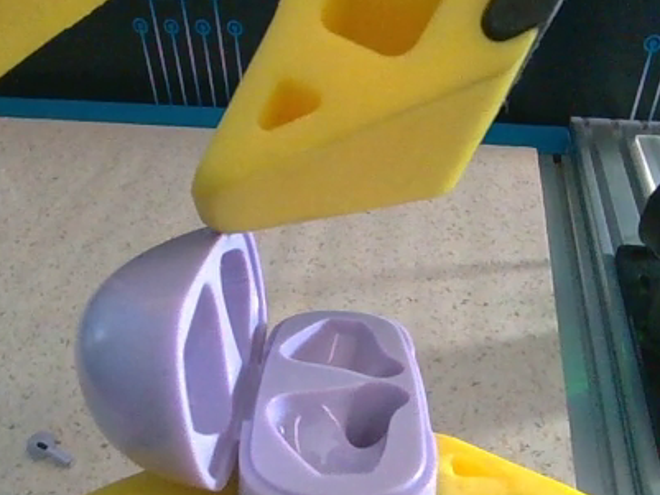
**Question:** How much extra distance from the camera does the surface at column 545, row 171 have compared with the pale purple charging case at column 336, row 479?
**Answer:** 22.9 in

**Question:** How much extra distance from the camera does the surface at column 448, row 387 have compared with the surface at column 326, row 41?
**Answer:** 14.4 in

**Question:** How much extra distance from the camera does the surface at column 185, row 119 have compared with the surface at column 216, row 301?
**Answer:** 26.8 in

